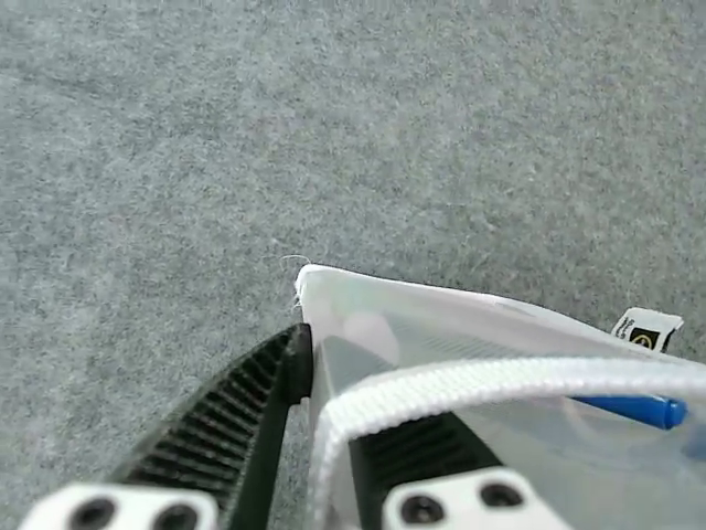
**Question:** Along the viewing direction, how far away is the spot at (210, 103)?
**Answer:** around 0.264 m

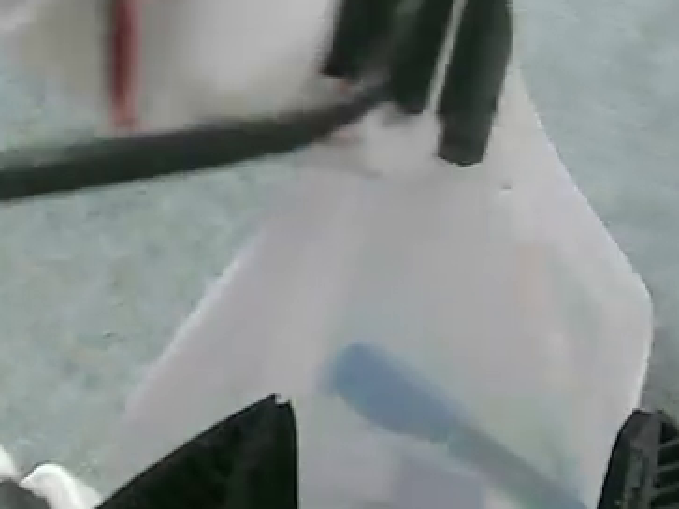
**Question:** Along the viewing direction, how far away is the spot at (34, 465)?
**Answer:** around 0.357 m

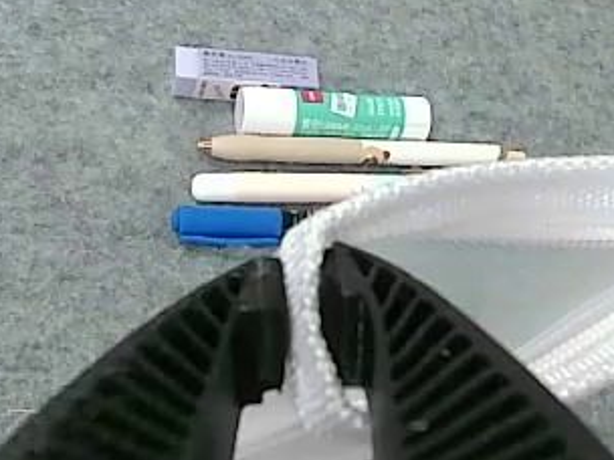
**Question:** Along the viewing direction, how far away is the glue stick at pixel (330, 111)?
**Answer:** around 0.344 m

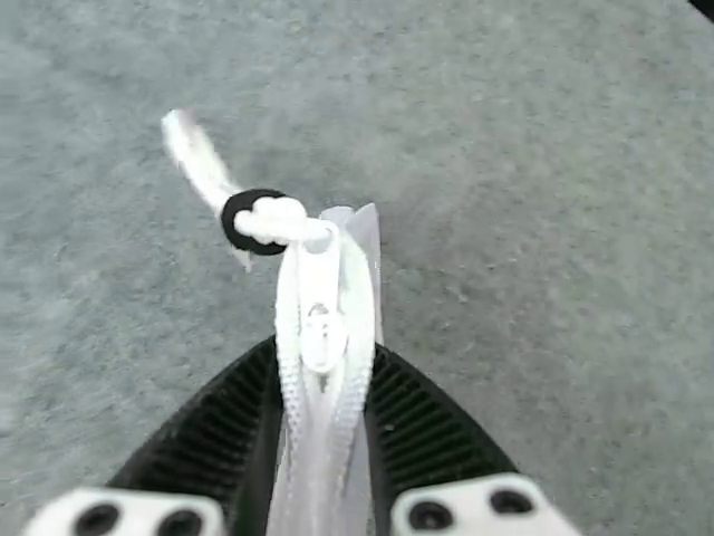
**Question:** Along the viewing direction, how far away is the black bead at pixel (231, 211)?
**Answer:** around 0.131 m

